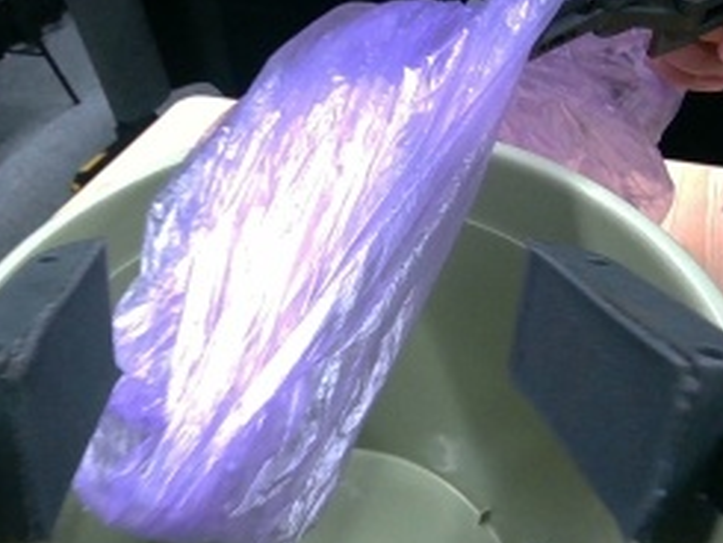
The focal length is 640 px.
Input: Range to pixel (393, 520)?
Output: 33.6cm
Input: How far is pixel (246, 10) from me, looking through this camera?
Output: 131.7cm
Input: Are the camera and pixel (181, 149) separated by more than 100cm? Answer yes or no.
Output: no
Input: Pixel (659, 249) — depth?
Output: 18.8cm
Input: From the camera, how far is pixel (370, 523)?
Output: 33.4cm
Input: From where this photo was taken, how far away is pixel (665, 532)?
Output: 8.3cm
